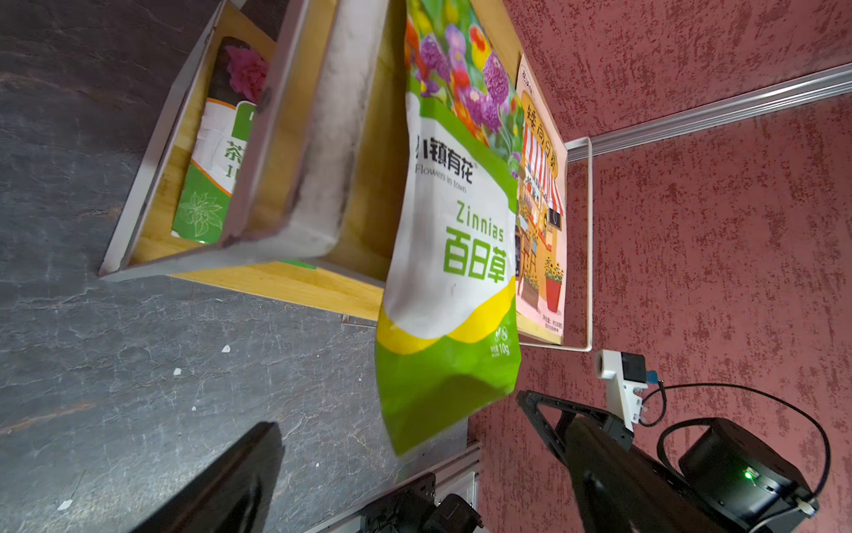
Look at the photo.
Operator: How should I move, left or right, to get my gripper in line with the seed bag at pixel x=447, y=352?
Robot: right
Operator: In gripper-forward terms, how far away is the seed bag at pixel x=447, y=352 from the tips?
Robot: 34 mm
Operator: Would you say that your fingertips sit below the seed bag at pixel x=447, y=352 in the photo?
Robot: yes
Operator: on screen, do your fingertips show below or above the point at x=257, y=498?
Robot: above
